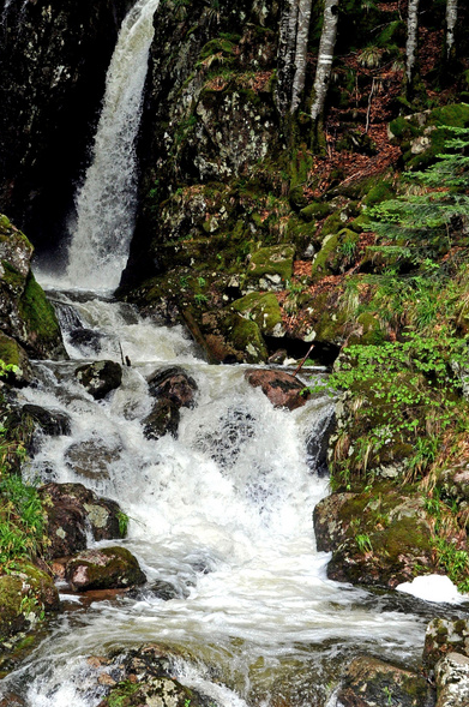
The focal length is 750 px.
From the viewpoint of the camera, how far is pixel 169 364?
39.2ft

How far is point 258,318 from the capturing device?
13.2 m

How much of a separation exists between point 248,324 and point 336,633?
717 centimetres

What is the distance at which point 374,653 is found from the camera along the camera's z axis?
247 inches

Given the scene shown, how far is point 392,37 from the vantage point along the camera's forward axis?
18723 millimetres

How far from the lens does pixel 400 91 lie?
17.3 meters

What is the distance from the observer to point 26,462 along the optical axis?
9.01m

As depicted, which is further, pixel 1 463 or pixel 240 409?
pixel 240 409

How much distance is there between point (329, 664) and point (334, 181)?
11491mm

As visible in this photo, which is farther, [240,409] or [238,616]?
[240,409]

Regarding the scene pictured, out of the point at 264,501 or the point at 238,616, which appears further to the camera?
the point at 264,501

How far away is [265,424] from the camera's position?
34.8 feet

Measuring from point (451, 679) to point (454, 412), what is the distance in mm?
4062

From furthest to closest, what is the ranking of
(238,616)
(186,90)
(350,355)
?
(186,90)
(350,355)
(238,616)

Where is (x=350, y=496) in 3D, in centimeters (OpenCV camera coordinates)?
(142, 177, 917)

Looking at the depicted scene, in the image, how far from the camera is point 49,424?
9.90 m

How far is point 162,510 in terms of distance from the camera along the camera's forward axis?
32.4 ft

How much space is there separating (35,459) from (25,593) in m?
3.02

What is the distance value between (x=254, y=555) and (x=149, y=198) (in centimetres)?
1069

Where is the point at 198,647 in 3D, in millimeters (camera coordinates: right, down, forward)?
(-306, 2581, 6273)

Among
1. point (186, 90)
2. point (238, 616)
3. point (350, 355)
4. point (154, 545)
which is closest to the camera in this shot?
point (238, 616)

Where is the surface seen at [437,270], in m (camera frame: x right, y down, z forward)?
(2.68, -1.05, 10.55)

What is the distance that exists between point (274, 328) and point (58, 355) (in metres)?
3.71
